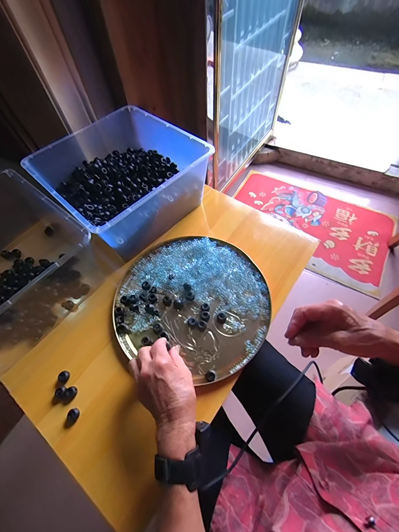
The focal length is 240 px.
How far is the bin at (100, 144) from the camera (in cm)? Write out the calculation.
Edge pixels: (21, 164), (214, 149)
True size ≈ 45.4 cm
Apparent size = sqrt((214 - 21)^2 + (164 - 149)^2) = 194 px
Depth = focal length * true size / apparent size = 240 * 45.4 / 194 = 56.2 cm
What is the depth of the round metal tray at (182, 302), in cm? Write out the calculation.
Edge pixels: (112, 311), (271, 311)
True size ≈ 31.2 cm
Apparent size = 271 - 112 = 159 px
Depth = focal length * true size / apparent size = 240 * 31.2 / 159 = 47.1 cm
